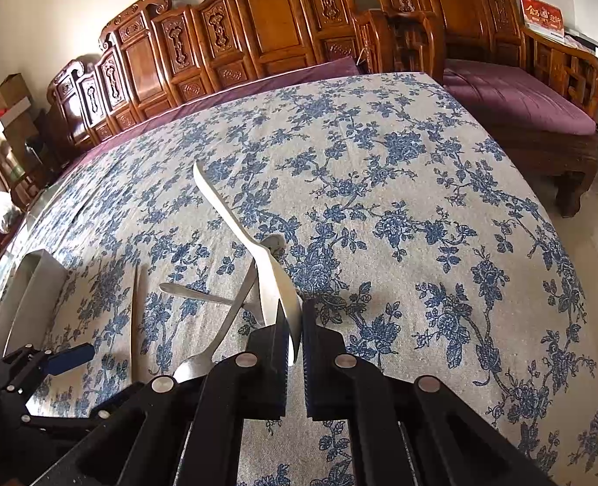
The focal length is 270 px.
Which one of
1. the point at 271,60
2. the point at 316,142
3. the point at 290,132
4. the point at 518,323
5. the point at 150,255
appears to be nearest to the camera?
the point at 518,323

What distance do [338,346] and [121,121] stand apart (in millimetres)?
1663

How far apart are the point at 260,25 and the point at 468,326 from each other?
1227mm

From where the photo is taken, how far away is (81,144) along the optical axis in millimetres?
1269

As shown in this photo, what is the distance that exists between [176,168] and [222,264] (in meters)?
0.232

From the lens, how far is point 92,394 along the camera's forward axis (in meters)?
0.161

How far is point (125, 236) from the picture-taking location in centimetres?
29.2

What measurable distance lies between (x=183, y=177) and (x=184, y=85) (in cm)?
103.8

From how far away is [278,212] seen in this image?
0.803ft

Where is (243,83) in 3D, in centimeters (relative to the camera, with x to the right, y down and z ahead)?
(-24.2, -71.0, 102.3)

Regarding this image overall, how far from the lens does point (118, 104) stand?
1.106 meters

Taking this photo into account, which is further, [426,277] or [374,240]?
[374,240]

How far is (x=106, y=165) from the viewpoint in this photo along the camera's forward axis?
523 millimetres

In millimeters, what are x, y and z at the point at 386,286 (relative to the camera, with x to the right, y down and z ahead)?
(60, 30, 175)

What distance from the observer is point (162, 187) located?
0.343 m

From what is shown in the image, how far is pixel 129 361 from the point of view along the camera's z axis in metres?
0.179

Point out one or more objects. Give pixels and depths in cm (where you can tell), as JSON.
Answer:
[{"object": "chopstick", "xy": [132, 333], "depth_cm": 19.7}, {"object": "white rice paddle", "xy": [252, 248]}]

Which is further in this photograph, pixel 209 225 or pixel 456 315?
pixel 209 225
